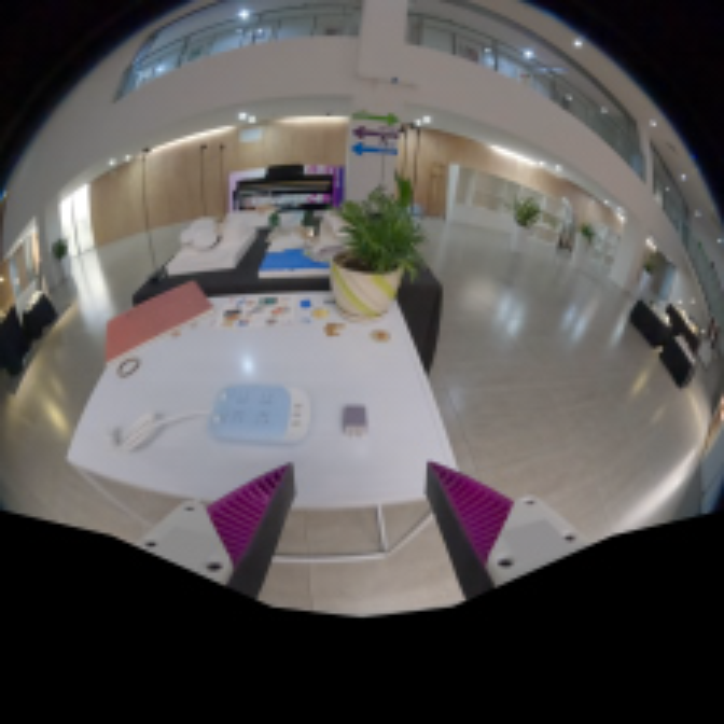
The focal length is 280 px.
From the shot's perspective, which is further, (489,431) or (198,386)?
(489,431)

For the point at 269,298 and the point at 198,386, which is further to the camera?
the point at 269,298

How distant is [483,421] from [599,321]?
9.917ft

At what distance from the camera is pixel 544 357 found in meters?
2.05

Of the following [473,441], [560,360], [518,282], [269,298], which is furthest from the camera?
[518,282]

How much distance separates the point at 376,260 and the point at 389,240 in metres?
0.06

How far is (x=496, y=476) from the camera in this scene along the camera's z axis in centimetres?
124.4

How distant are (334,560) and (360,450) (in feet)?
2.65

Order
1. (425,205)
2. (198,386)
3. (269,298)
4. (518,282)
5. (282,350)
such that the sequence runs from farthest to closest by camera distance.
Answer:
(425,205) → (518,282) → (269,298) → (282,350) → (198,386)

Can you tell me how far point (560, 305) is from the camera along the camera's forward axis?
9.624ft

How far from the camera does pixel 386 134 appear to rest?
266.4cm

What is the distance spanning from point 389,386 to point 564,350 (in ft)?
7.99

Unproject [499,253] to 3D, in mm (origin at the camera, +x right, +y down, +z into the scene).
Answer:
(2294, -1796, 4100)

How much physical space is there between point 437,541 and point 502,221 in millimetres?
6275

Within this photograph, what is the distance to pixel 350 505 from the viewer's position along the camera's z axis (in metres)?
0.38

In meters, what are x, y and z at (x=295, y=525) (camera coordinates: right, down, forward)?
(-0.283, 0.697, 1.029)

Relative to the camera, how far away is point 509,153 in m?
4.07

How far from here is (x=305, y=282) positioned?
94.0 cm

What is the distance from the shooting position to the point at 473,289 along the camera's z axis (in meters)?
2.87

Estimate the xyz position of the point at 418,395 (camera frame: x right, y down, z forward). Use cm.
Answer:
(11.2, 7.0, 55.4)

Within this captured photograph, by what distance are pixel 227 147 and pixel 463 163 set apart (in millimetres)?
4773

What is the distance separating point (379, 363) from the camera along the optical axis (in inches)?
24.30

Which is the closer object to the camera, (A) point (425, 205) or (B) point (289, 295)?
(B) point (289, 295)
